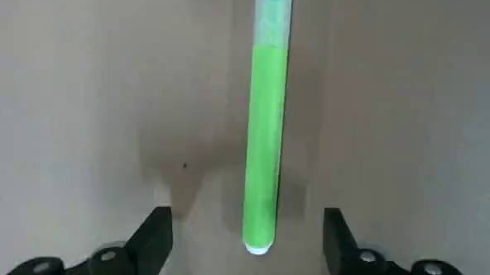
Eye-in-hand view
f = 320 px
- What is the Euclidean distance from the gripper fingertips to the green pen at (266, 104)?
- Approximately 5.6 centimetres
